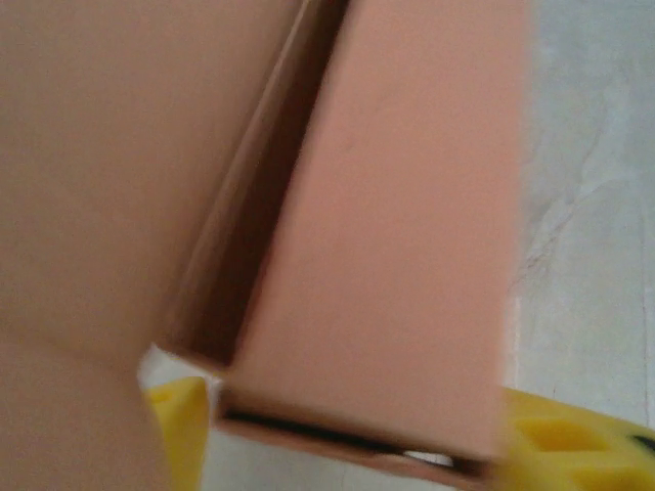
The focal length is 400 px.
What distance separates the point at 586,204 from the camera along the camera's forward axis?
0.639ft

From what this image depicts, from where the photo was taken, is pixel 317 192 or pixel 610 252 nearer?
pixel 317 192

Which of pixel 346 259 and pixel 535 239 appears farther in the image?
pixel 535 239

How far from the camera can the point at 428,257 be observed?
0.076m

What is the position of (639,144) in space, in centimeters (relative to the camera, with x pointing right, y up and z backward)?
(16.8, 5.4, -21.1)

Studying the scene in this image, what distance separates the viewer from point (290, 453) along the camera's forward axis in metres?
0.146

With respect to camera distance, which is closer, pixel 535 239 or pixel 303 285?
pixel 303 285

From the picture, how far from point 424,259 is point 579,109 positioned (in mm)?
201

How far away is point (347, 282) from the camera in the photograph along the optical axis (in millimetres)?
74

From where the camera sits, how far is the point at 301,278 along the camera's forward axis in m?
0.074

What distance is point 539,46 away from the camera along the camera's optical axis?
9.18 inches

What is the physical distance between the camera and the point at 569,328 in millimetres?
171

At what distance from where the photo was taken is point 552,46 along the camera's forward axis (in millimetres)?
234

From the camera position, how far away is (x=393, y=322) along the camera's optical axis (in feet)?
0.235

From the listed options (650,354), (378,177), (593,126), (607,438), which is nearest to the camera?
(607,438)

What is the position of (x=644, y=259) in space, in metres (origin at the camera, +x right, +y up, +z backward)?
(0.151, -0.006, -0.186)

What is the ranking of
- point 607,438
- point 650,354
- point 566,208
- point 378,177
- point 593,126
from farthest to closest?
point 593,126, point 566,208, point 650,354, point 378,177, point 607,438

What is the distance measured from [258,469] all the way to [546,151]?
0.652ft

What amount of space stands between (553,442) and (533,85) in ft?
0.698

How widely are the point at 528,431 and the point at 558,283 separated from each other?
0.132 m

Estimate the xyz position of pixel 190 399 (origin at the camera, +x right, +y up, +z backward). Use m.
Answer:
(-0.026, -0.030, -0.079)

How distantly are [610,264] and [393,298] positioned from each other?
16.3 centimetres
